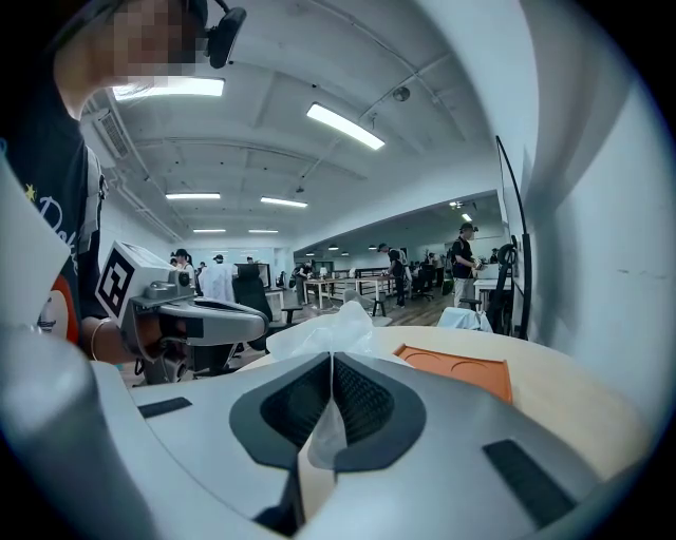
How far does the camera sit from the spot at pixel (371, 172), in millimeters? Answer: Approximately 3473 mm.
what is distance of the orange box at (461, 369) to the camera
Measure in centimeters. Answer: Looks like 22.9 cm.
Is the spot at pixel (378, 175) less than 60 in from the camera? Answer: No
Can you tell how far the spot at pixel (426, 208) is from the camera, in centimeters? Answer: I'd say 273.2 cm.
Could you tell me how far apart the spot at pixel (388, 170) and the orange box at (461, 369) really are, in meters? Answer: Roughly 3.971 m in a straight line.
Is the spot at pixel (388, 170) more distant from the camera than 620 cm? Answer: No
